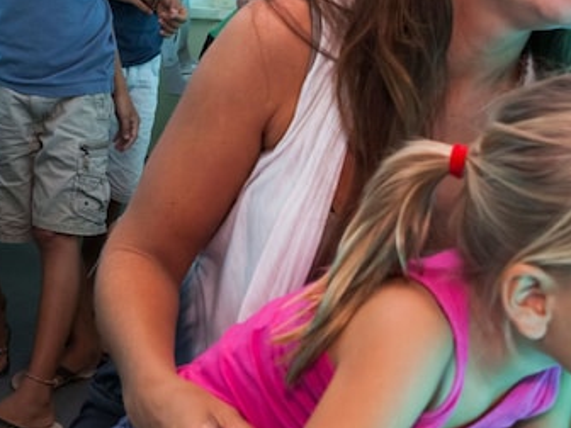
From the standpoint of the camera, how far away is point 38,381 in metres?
2.76

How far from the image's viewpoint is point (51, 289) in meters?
2.81

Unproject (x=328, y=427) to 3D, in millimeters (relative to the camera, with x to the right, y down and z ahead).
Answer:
(39, 200, 932)

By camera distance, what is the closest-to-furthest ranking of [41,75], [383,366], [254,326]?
[383,366], [254,326], [41,75]

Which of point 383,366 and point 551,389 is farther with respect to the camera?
point 551,389

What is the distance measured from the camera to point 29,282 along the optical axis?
376 cm

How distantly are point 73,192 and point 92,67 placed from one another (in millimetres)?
384

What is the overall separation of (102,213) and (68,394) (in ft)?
2.00

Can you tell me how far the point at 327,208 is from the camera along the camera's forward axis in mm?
1259

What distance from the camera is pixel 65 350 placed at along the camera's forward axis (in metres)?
3.18

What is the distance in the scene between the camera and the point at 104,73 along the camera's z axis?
9.47ft

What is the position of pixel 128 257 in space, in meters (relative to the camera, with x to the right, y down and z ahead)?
(-0.21, 0.06, 1.29)

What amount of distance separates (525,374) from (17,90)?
2047 mm

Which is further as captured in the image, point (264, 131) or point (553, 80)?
point (264, 131)

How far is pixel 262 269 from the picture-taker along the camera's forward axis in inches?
49.4

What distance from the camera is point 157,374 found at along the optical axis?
1171 mm

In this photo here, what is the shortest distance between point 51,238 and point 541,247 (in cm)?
212

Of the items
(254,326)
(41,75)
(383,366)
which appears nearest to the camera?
(383,366)

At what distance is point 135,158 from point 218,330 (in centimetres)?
214

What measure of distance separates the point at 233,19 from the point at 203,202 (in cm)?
25

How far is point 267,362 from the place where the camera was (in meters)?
1.12

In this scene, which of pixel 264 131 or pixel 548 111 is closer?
pixel 548 111

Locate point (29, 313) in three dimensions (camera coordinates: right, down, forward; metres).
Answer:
(-0.94, 0.36, 3.49)
